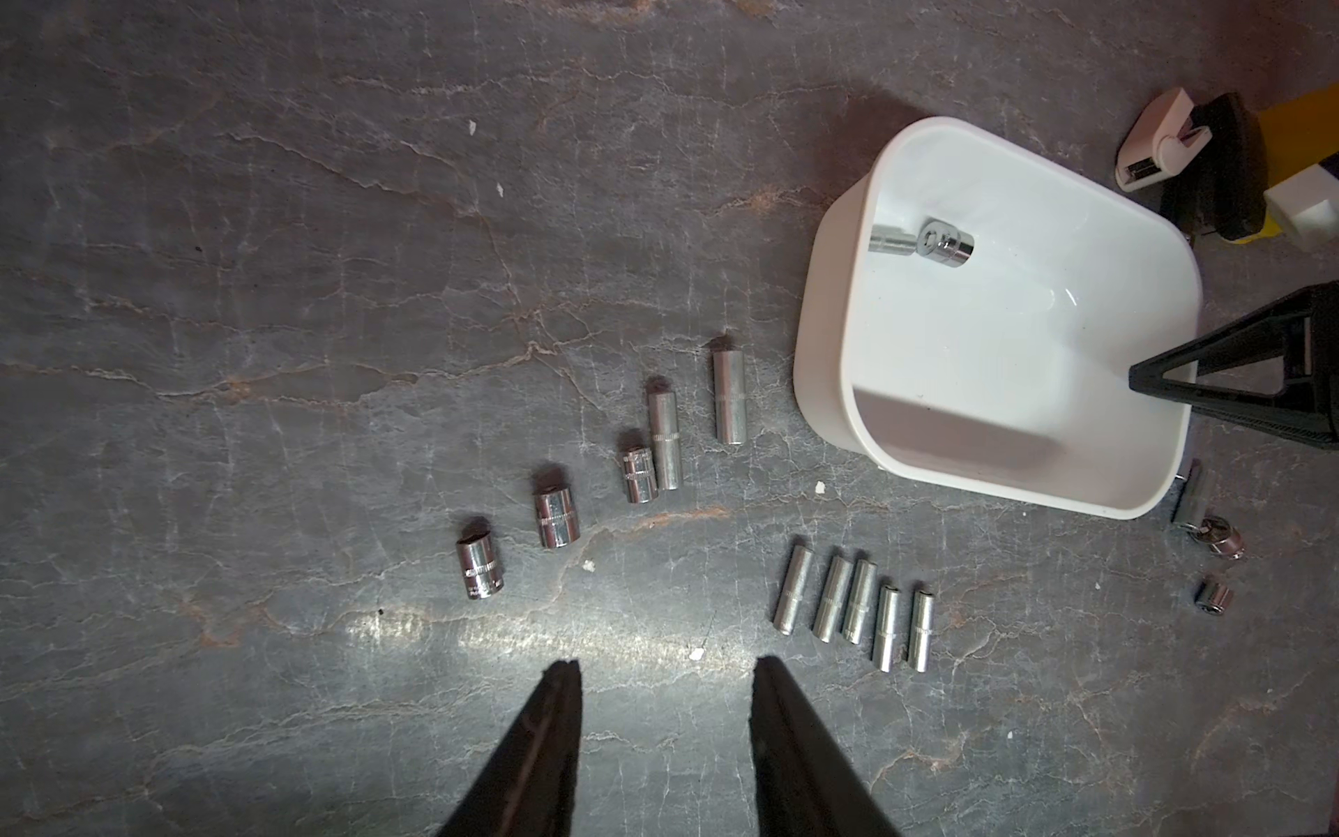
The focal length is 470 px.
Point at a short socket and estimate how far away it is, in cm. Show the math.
Position in the image: (481, 568)
Edge pixels: (472, 535), (488, 595)
Apparent span = √((488 - 472)² + (595 - 535)²) = 62 px
True span ≈ 2.8 cm
Distance from the camera = focal length × true span / apparent span = 470 × 2.8 / 62 = 21.2 cm
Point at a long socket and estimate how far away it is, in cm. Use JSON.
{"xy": [802, 556], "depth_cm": 27.3}
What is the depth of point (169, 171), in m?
0.193
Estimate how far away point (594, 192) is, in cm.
24.3
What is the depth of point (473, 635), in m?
0.231
